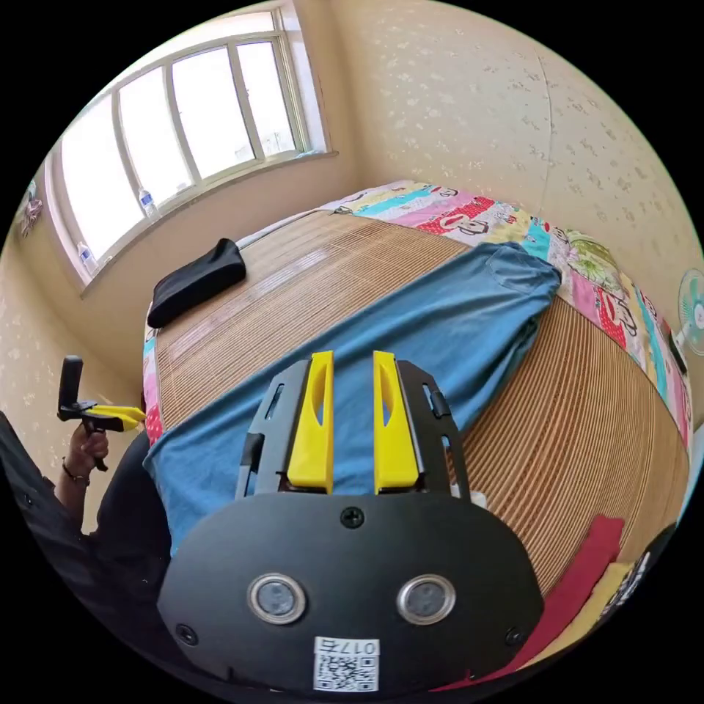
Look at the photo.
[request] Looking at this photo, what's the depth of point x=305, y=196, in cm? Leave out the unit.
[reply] 113.7
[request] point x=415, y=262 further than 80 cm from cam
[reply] no
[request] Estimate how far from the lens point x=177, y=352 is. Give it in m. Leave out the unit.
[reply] 0.408
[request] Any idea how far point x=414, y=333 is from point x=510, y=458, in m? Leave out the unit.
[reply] 0.228
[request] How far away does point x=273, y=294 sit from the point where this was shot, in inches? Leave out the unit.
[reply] 17.9
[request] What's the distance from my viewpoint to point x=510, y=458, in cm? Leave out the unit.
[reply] 19.2
